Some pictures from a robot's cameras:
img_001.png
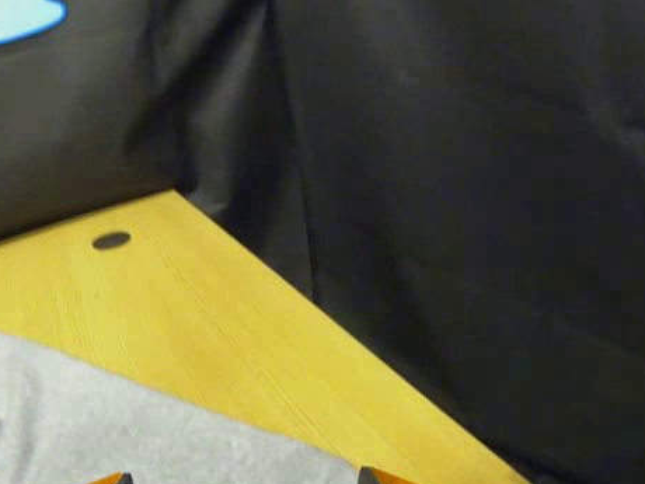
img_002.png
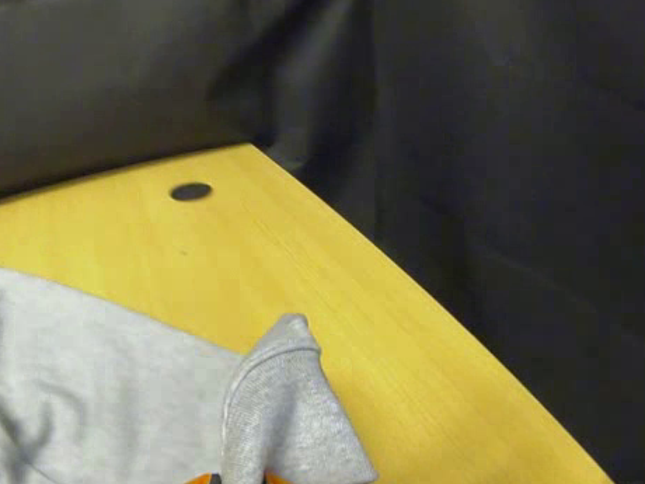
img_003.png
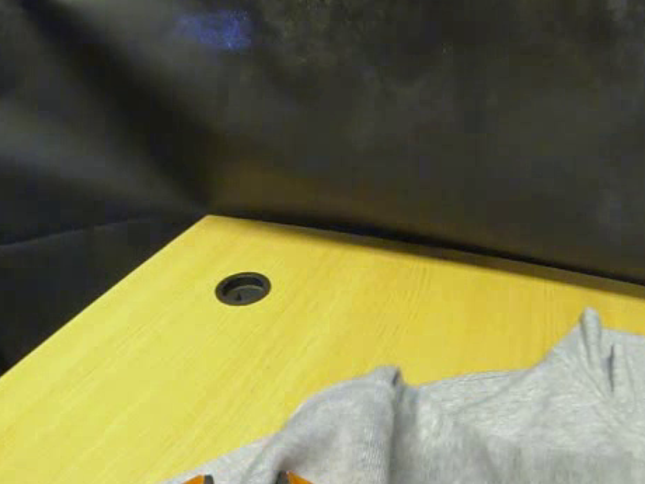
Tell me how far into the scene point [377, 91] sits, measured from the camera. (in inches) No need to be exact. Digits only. 14
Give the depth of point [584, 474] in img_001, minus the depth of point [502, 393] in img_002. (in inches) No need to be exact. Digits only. 16
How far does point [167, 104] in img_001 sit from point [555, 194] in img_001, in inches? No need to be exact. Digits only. 28
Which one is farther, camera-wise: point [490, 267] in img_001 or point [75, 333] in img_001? point [490, 267] in img_001
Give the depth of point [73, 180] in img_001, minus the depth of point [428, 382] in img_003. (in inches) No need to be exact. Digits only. 15
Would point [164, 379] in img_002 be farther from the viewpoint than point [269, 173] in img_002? No.
